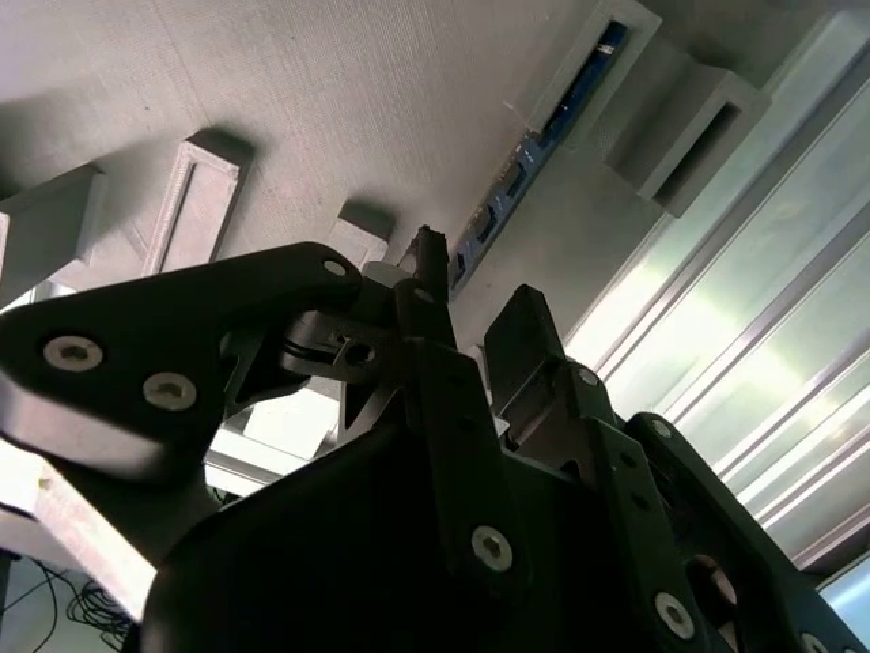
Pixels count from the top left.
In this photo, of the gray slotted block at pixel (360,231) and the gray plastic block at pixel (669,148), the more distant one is the gray slotted block.
